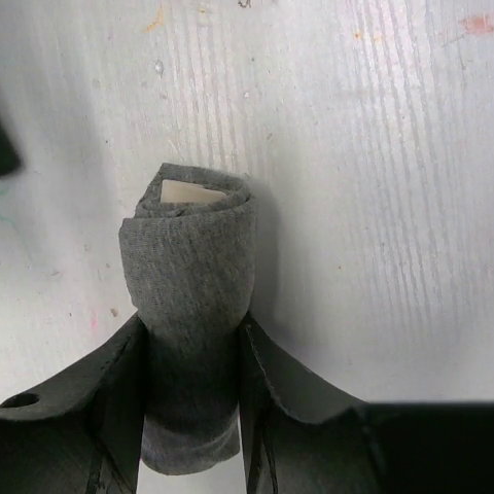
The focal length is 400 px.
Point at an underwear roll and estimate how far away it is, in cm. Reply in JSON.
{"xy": [186, 251], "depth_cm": 11.1}
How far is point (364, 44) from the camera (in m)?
0.124
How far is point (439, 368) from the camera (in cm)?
13.8
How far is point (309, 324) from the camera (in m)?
0.145
